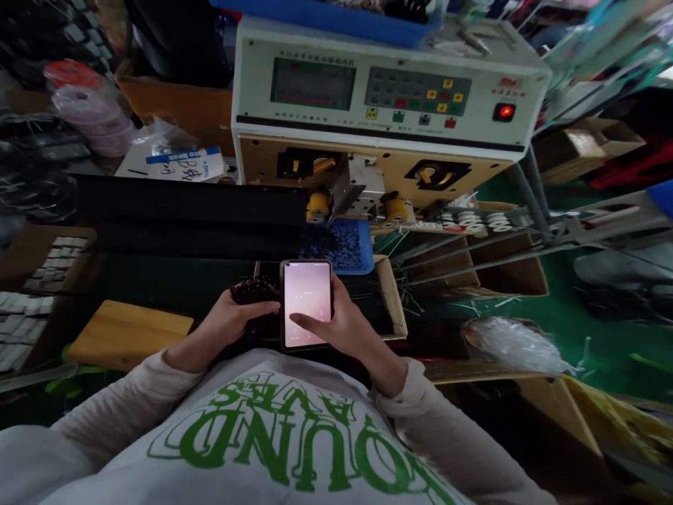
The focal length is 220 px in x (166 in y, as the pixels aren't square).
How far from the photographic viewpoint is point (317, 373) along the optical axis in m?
0.276

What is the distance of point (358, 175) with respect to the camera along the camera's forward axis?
1.079 ft

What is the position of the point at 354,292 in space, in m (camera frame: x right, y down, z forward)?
(0.054, 0.178, 0.767)

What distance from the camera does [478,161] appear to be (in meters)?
0.406

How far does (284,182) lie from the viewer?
404mm

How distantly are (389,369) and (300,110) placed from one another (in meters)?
0.452

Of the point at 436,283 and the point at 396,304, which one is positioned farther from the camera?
the point at 436,283

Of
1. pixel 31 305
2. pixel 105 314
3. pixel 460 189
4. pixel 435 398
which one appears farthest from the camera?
pixel 31 305

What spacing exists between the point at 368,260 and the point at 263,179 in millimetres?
340

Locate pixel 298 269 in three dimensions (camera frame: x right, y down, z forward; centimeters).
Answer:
(-5.3, 3.2, 30.4)

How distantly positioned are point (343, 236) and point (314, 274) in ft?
0.979

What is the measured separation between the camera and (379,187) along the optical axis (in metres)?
0.357

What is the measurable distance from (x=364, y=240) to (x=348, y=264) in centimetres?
9.3

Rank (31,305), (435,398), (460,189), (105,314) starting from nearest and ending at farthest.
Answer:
(435,398)
(460,189)
(105,314)
(31,305)

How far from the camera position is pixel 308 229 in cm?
57.3

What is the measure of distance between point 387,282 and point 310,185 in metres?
0.496

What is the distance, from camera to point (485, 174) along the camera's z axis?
43.7 centimetres

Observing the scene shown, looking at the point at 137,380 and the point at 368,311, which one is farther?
the point at 368,311

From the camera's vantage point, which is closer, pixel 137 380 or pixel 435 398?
pixel 137 380

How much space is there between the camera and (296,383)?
20.8cm

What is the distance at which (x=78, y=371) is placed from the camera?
656 millimetres

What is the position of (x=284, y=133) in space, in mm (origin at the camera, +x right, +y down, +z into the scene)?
(-75, -226, 310)

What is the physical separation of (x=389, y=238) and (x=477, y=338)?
0.783 metres
